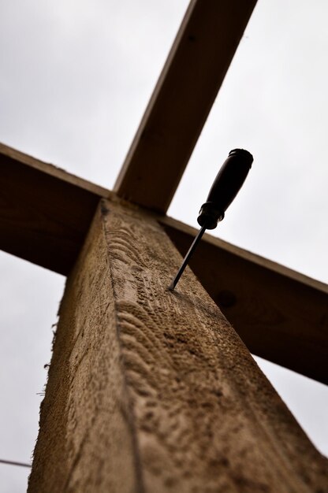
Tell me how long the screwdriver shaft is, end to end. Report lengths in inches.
4
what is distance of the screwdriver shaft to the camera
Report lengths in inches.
25
